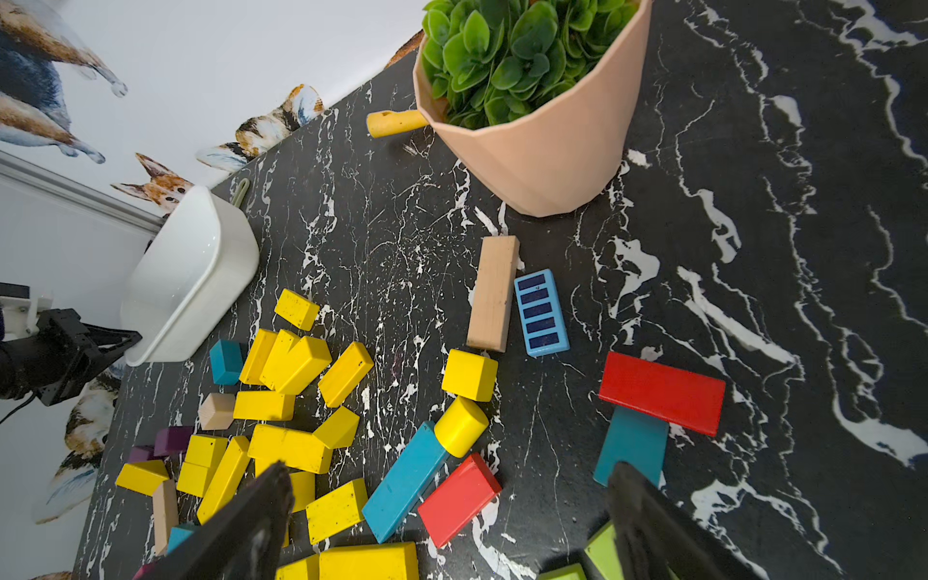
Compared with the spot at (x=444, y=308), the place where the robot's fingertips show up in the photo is lower.
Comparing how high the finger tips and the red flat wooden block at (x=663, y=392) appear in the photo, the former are lower.
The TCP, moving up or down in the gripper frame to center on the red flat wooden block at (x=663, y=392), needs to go 4.6 centimetres down.
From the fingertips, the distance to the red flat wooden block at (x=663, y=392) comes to 15.8 centimetres.
